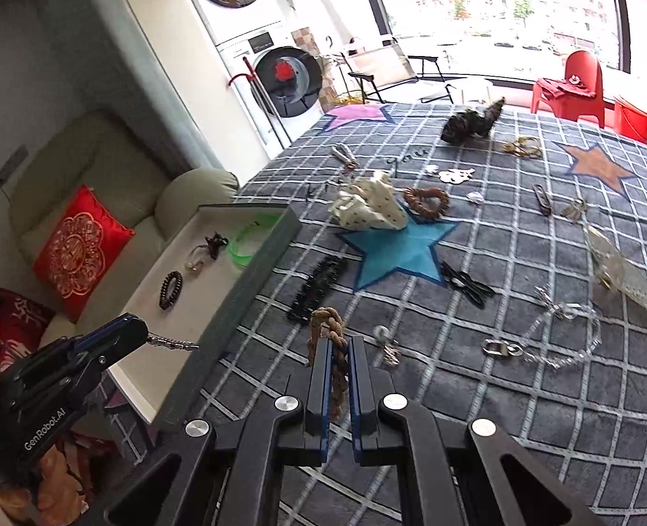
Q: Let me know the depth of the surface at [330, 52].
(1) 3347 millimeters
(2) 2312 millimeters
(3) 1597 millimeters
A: (3) 1597 millimeters
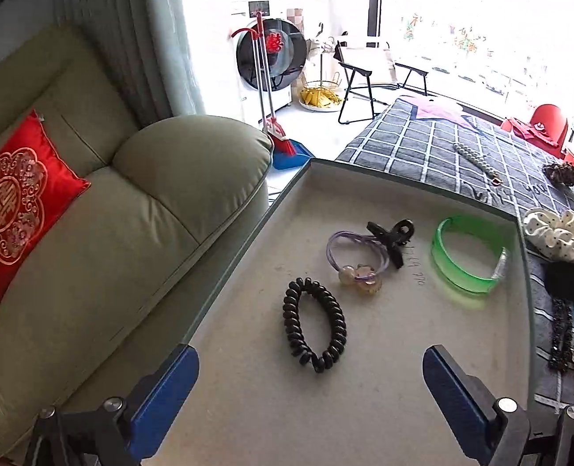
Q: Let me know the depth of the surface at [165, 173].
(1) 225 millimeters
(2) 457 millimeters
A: (2) 457 millimeters
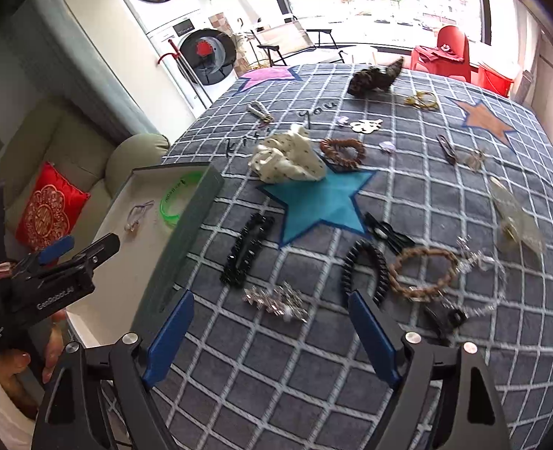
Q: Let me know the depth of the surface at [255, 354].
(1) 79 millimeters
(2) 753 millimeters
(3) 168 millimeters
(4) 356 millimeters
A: (3) 168 millimeters
